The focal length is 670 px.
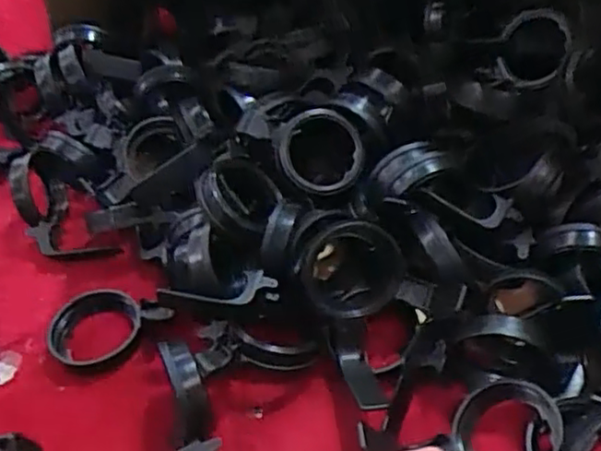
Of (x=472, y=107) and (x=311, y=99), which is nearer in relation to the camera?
(x=472, y=107)

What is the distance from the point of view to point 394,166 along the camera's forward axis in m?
0.511

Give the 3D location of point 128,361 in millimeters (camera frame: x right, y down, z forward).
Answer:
(-136, 108, 545)

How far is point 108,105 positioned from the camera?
73.4 cm

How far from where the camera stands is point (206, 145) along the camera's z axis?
1.965 ft

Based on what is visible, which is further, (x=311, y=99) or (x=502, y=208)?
(x=311, y=99)

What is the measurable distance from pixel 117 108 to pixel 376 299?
38.3 centimetres

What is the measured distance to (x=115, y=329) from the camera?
58.3cm

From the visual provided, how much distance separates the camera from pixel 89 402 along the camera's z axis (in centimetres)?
54.3

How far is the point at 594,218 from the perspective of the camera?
0.457 metres

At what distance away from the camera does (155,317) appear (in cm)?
56.1

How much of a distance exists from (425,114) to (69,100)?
1.395 ft

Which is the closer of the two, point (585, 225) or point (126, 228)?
point (585, 225)

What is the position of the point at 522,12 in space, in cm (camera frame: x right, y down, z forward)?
(18.7, -18.0, 55.5)

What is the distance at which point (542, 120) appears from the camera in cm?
50.2

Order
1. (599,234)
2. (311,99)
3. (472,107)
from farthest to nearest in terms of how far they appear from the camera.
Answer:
(311,99)
(472,107)
(599,234)

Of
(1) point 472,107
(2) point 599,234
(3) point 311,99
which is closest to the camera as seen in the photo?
(2) point 599,234

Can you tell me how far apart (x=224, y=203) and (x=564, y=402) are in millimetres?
287

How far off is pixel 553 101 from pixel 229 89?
29.1cm

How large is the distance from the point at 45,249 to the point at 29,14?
28.45 inches

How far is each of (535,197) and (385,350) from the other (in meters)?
0.164

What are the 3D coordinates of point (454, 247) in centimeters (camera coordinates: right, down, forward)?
(11.5, 1.6, 49.2)

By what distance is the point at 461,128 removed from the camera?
20.49 inches
